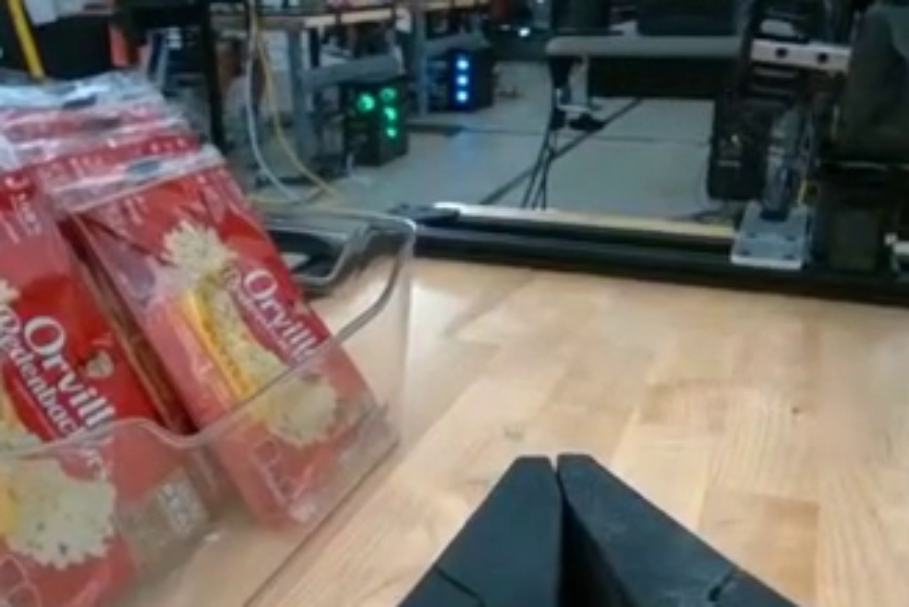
[request] What is the longest dimension of the red Orville packet seen at (178, 242)? In centimeters, please. Just the number.
[reply] 15.8
